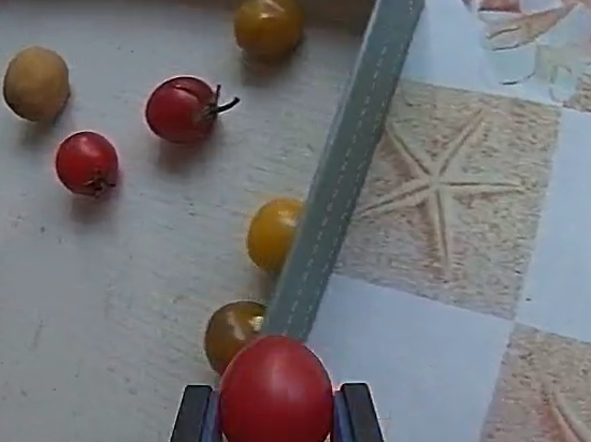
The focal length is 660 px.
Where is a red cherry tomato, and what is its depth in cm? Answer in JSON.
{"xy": [273, 392], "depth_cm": 11.3}
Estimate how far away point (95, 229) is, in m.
0.225
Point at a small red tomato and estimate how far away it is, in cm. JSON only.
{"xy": [183, 106], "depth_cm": 20.0}
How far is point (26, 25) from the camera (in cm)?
26.9
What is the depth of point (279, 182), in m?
0.202
